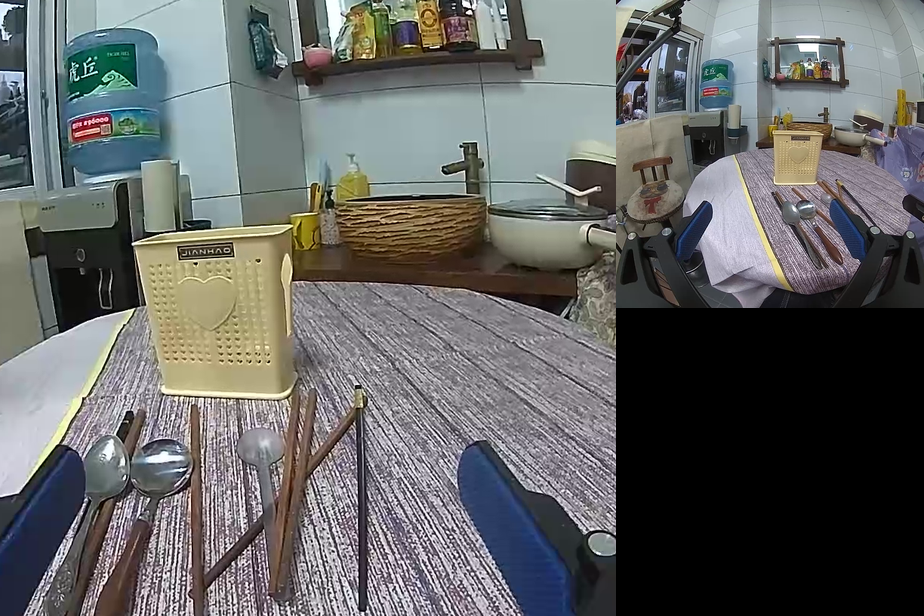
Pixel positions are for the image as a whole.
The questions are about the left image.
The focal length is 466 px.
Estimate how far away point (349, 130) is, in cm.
134.6
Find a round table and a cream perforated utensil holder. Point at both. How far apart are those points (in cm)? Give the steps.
Round table: pixel (494, 371), depth ≈ 43.0 cm
Cream perforated utensil holder: pixel (220, 318), depth ≈ 41.2 cm
Offset in the image plane ≈ 27.7 cm
Depth offset = 43.0 - 41.2 = 1.8 cm
Distance = √(offset in the image plane² + depth offset²) = √(27.7² + 1.8²) = 27.8 cm
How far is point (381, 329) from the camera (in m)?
0.59
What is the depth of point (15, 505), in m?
0.08
